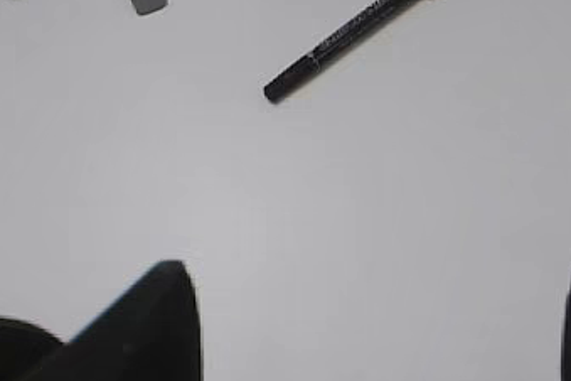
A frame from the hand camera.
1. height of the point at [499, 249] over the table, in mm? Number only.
0
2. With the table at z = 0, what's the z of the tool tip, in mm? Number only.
208
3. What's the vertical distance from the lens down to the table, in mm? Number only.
327
